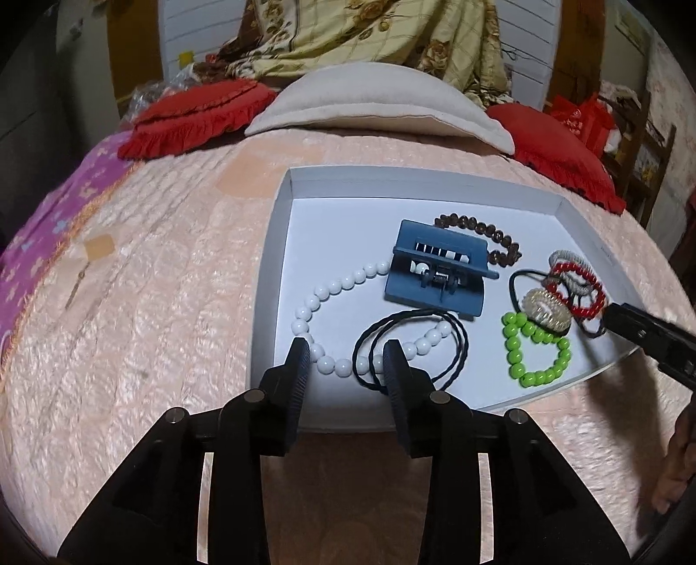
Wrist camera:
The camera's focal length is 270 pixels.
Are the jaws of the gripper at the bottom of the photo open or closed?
They are open.
What's the camera's distance to pixel 439,277? No need to be exact.
6 inches
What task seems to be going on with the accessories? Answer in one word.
Sorting
How far back from the lens is the shallow white tray seen at 283,226? No need to be exact.
8 inches
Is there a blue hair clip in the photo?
Yes, there is a blue hair clip.
